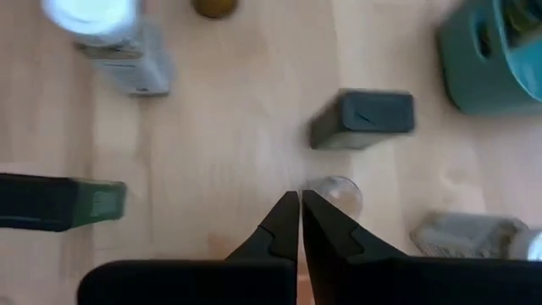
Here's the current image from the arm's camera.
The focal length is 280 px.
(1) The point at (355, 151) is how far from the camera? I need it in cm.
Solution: Approximately 27.0 cm.
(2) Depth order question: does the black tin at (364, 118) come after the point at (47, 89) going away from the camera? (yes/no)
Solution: no
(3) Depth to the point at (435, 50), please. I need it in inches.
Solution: 11.7 in or so.
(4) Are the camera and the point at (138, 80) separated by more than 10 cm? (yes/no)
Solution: yes
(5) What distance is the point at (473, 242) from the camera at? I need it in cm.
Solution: Looks like 19.9 cm.
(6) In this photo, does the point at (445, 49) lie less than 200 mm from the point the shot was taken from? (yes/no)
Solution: no
